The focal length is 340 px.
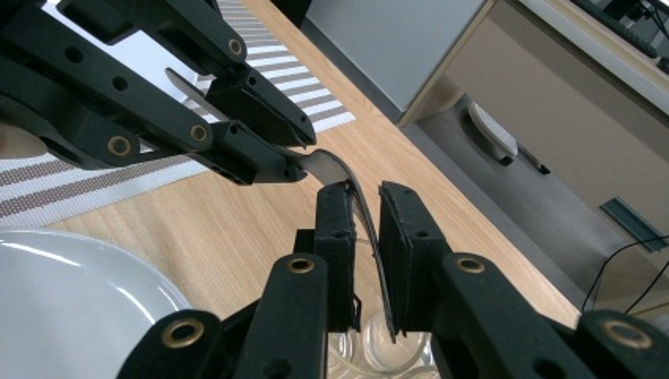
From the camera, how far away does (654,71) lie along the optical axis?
1.04 m

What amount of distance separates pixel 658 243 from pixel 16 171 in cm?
158.8

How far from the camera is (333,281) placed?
7.4 cm

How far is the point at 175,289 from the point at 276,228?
0.327ft

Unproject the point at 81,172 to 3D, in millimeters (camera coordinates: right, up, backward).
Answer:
(-178, 12, -241)

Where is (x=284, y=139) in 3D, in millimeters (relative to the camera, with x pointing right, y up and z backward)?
(-20, 20, -139)

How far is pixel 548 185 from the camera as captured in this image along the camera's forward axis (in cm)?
191.1

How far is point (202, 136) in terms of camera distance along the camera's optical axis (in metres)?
0.11

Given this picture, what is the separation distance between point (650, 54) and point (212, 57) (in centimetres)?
160.5

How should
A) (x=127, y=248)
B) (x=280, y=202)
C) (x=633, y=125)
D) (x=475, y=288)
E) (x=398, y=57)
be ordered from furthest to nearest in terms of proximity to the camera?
(x=398, y=57) > (x=633, y=125) > (x=280, y=202) > (x=127, y=248) > (x=475, y=288)

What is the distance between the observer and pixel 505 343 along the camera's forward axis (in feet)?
0.16

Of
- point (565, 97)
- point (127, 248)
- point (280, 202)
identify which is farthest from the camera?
point (565, 97)

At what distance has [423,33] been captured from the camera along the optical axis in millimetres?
1396

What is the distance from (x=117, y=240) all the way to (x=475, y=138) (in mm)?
1933

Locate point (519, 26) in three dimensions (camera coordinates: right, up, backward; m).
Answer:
(0.652, 0.571, -1.190)

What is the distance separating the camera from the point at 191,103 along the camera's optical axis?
1.045 ft

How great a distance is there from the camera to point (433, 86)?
1482 mm

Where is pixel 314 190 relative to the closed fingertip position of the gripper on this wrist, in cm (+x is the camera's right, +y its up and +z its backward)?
(-2.7, 0.6, -21.6)

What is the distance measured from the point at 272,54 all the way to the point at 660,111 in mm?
1212

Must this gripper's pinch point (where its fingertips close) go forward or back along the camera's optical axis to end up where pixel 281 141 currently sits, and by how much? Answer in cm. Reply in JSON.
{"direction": "forward", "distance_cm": 3.0}

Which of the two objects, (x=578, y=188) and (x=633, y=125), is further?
(x=578, y=188)

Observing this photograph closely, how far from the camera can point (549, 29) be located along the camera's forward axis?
1.14 metres

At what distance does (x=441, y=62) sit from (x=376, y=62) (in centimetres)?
31.8

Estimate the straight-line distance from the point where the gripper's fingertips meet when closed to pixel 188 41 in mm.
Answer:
85

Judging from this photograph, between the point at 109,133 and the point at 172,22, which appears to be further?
the point at 172,22

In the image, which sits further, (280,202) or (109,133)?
(280,202)

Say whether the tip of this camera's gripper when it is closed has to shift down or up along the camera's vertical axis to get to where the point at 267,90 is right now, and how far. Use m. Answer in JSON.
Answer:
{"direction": "up", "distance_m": 0.039}
